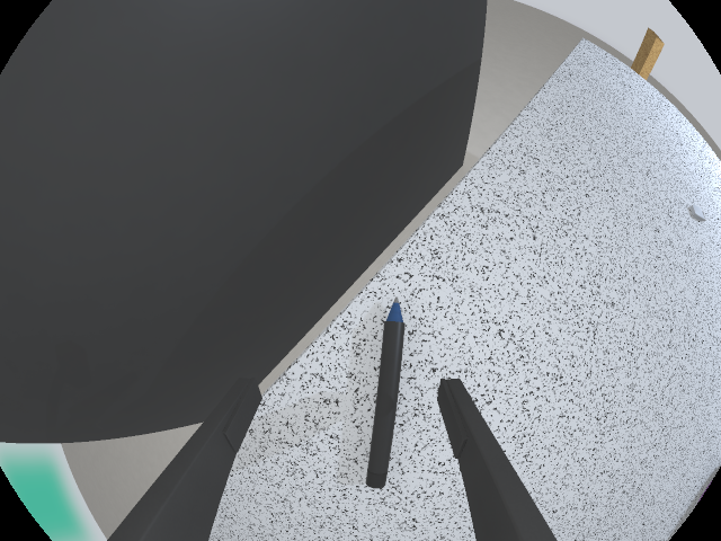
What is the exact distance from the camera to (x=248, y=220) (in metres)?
0.37

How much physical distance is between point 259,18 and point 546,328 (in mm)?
376

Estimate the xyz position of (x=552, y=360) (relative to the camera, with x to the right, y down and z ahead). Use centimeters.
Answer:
(11.7, 5.5, 11.8)

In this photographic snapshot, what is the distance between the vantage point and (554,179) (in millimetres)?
151

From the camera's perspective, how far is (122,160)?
0.16 meters

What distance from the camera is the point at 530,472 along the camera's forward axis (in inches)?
3.85

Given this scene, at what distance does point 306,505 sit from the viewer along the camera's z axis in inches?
4.57

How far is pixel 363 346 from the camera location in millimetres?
144

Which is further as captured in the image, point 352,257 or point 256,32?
point 352,257

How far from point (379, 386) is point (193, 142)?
0.980 ft

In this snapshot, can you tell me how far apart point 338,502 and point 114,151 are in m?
0.35

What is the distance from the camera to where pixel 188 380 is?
1.591ft

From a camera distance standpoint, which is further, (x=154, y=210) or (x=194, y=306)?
(x=194, y=306)

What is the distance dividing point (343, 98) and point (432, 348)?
0.37 m

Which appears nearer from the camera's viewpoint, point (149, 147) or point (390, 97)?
point (149, 147)

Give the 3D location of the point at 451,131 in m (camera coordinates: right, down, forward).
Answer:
(0.283, -0.434, 0.680)

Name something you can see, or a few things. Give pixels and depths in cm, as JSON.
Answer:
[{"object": "marker", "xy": [386, 398], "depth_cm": 12.2}]

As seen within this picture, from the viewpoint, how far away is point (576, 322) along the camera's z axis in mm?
121
